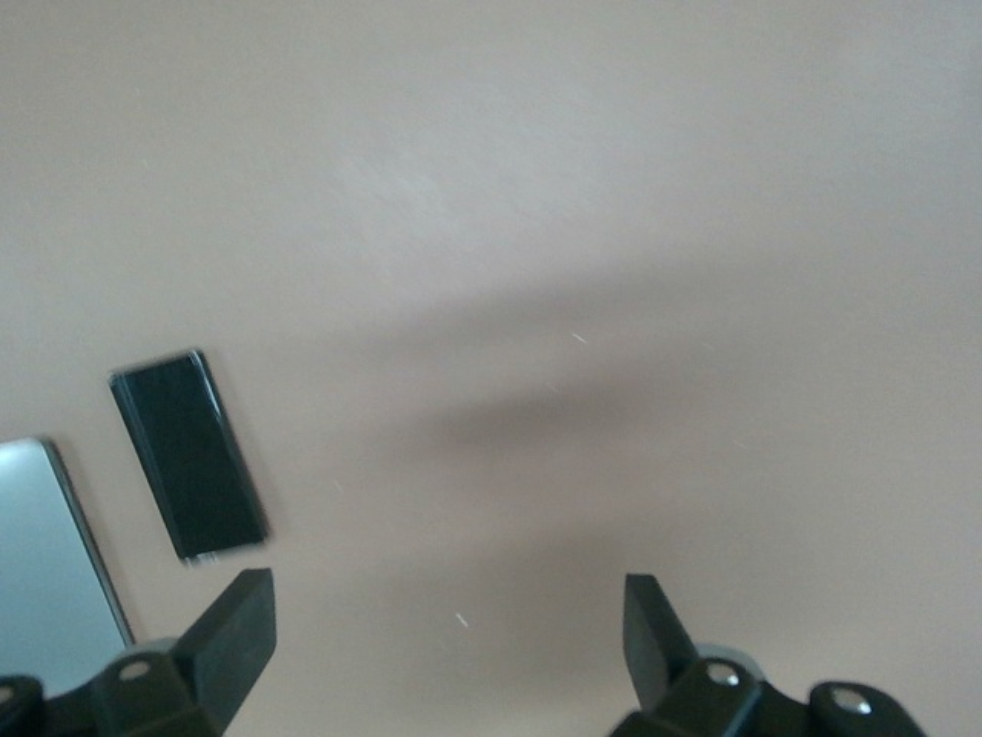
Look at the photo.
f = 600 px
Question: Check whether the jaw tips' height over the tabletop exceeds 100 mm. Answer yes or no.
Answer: yes

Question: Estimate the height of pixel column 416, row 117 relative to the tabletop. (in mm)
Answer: It's 0 mm up.

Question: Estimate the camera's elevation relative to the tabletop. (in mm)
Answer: The camera is at 431 mm.

